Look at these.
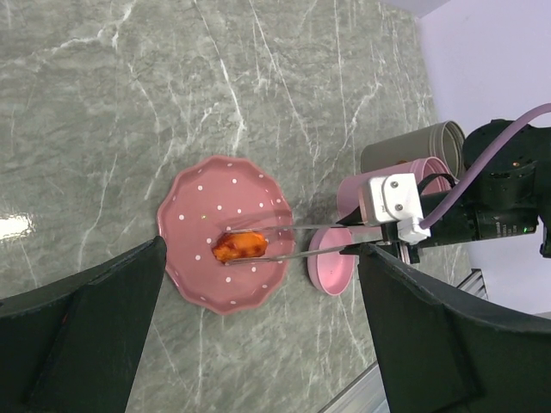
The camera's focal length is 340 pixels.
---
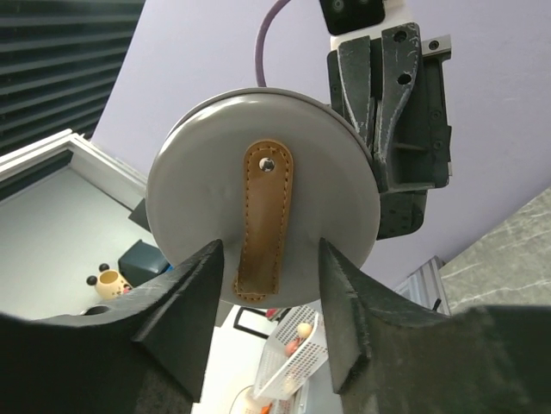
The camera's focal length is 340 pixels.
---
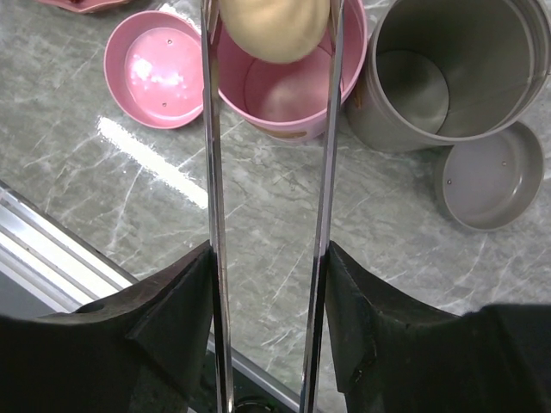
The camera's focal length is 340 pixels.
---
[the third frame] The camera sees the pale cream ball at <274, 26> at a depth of 5.6in.
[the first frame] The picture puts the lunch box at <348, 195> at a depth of 22.3in.
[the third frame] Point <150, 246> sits 15.5in from the camera.
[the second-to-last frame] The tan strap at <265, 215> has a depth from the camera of 5.2in.
